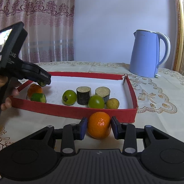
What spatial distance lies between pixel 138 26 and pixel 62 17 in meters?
0.911

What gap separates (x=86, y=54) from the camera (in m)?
1.308

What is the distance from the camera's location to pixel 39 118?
7.88 inches

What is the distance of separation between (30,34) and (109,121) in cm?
116.8

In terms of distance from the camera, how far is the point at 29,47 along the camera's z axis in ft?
3.006

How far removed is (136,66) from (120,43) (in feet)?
2.338

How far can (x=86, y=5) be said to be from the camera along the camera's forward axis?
0.997 meters

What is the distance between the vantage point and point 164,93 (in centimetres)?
30.4

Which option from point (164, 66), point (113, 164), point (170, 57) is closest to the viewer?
point (113, 164)

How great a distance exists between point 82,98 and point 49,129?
16.2 centimetres

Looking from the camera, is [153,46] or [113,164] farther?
[153,46]

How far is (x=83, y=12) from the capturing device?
1.064 m

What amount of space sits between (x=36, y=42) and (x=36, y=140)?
1.141m

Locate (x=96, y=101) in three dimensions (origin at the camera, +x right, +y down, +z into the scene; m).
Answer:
(0.009, 0.018, 0.212)

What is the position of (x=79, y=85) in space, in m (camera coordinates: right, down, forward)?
(-0.039, -0.021, 0.340)

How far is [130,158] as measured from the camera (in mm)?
48

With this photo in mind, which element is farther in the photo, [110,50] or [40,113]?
[110,50]

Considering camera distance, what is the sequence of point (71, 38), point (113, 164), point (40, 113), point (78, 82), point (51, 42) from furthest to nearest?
point (71, 38)
point (51, 42)
point (78, 82)
point (40, 113)
point (113, 164)

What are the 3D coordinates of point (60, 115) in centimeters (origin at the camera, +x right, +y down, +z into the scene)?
(-6.5, 4.8, 20.5)

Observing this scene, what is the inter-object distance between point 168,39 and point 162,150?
500mm

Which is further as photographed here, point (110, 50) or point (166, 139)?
point (110, 50)

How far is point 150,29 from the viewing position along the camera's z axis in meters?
0.792

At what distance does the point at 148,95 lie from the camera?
0.969 feet
